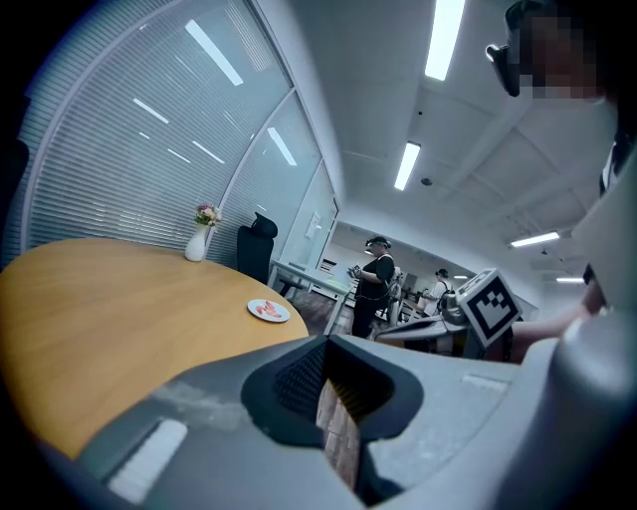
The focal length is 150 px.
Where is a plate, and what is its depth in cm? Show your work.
Location: (269, 311)
Edge pixels: (246, 305), (290, 316)
Size in the image = sqrt((290 - 246)^2 + (316 - 305)^2) = 45 px
Real size: about 15.8 cm
Depth = focal length * real size / size in the image = 150 * 15.8 / 45 = 52.7 cm
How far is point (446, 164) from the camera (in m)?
2.219
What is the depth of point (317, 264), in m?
3.763
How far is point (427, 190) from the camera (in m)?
3.219
